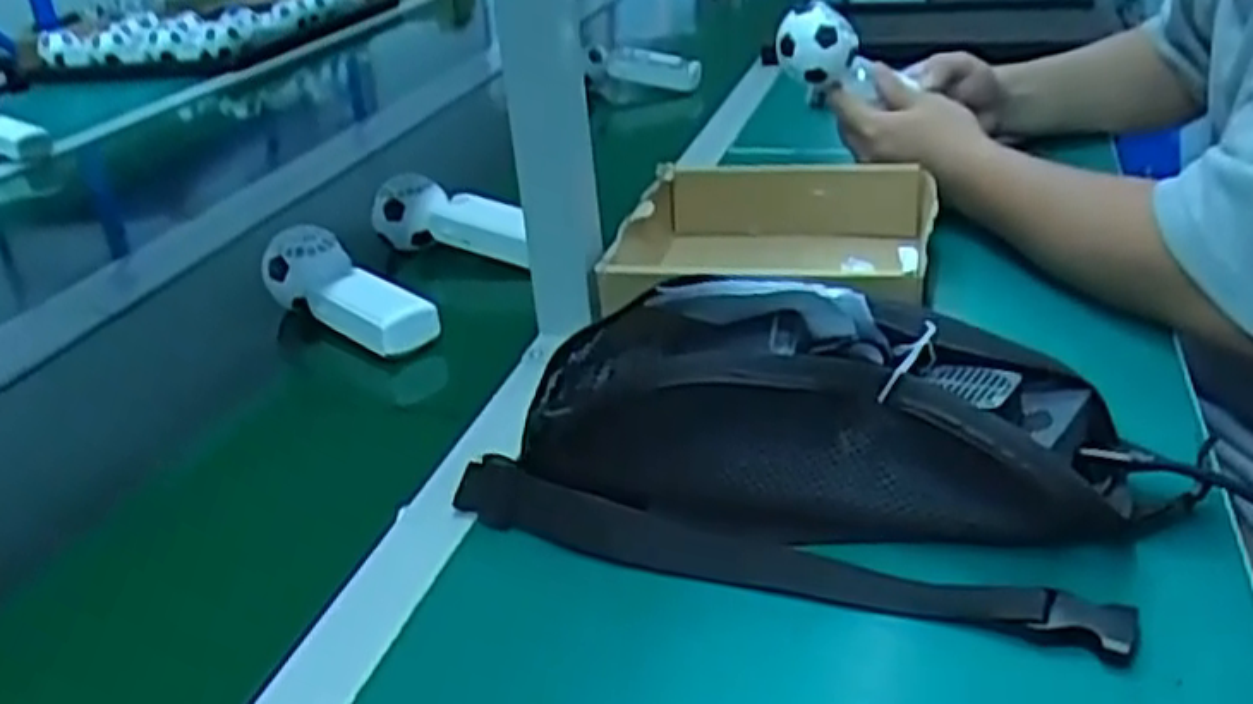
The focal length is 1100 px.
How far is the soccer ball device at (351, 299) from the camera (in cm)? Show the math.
Opposite edges: (270, 240), (422, 347)
Real size: about 13.0 cm
Apparent size = sqrt((422 - 270)^2 + (347 - 240)^2) = 186 px
Depth = focal length * real size / apparent size = 1100 * 13.0 / 186 = 76.9 cm
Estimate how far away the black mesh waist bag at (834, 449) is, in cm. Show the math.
Opposite edges: (457, 486), (1136, 618)
Real size: about 33.0 cm
Apparent size = sqrt((1136 - 457)^2 + (618 - 486)^2) = 692 px
Depth = focal length * real size / apparent size = 1100 * 33.0 / 692 = 52.5 cm
